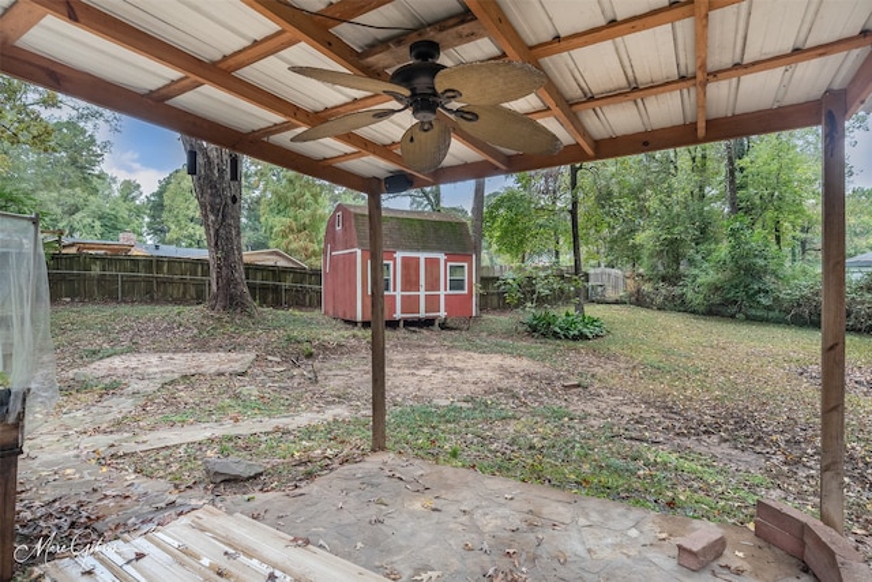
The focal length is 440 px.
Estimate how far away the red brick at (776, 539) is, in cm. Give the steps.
Edges: (754, 525), (803, 552)
Physical size ~ 30.2 cm
Size in pixels = sqrt((803 - 754)**2 + (552 - 525)**2) = 56 px
Depth = focal length * physical size / size in pixels = 440 * 30.2 / 56 = 237.3 cm
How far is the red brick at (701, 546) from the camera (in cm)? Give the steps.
Edges: (677, 562), (724, 535)
Physical size ~ 26.7 cm
Size in pixels = sqrt((724 - 677)**2 + (562 - 535)**2) = 54 px
Depth = focal length * physical size / size in pixels = 440 * 26.7 / 54 = 217.6 cm
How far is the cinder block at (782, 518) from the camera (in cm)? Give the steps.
Edges: (757, 503), (804, 526)
Physical size ~ 28.0 cm
Size in pixels = sqrt((804 - 757)**2 + (526 - 503)**2) = 52 px
Depth = focal length * physical size / size in pixels = 440 * 28.0 / 52 = 236.9 cm
